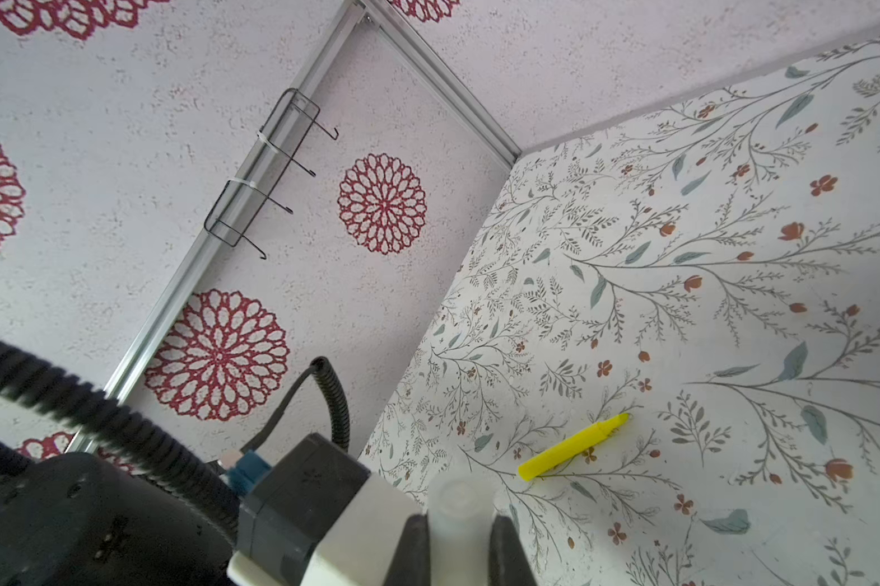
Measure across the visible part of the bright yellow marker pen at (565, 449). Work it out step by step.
Physical size ≈ 11.7 cm
Edges: (519, 475), (628, 416)
Size in the image = √((628 - 519)² + (475 - 416)²) = 124 px
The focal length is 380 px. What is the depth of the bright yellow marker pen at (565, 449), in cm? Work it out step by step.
Depth = focal length · physical size / size in the image = 380 · 11.7 / 124 = 35.9 cm
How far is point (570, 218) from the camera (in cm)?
52.1
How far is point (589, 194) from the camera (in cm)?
51.5
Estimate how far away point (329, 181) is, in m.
0.66
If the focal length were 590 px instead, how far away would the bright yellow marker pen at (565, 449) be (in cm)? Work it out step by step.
Depth = focal length · physical size / size in the image = 590 · 11.7 / 124 = 55.7 cm
